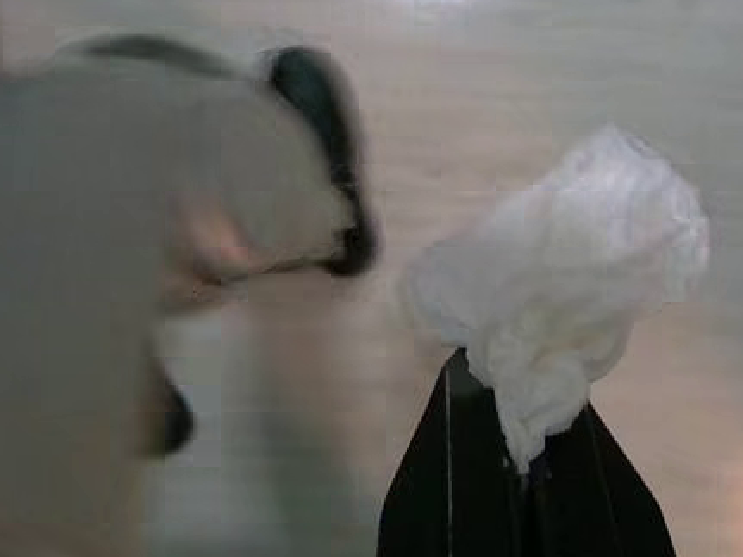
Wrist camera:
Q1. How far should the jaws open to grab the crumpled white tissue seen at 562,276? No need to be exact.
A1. Around 3 cm.

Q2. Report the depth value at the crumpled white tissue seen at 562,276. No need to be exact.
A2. Around 9 cm.

